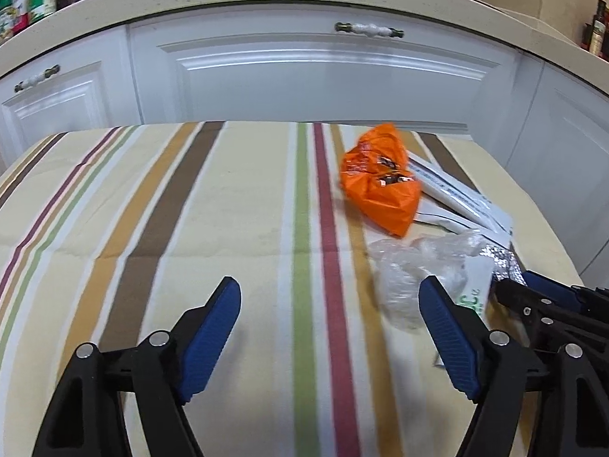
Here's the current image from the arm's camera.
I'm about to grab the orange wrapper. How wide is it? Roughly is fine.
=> Approximately 5 centimeters.
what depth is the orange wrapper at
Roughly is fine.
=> Approximately 21 centimeters.
